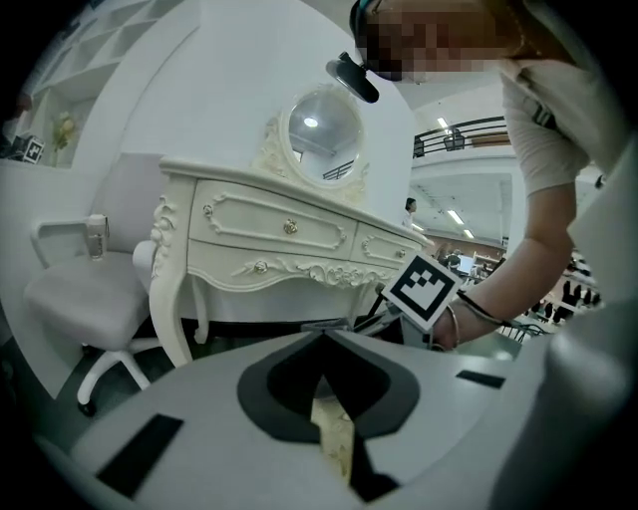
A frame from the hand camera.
- sensor-to-spot at pixel (202, 225) distance: 24.4 cm
- camera range to the spot at pixel (258, 241): 29.1 cm
- proximity winner the spot at pixel (202, 345) vs the white carved dressing table at (280, 234): the white carved dressing table at (280, 234)
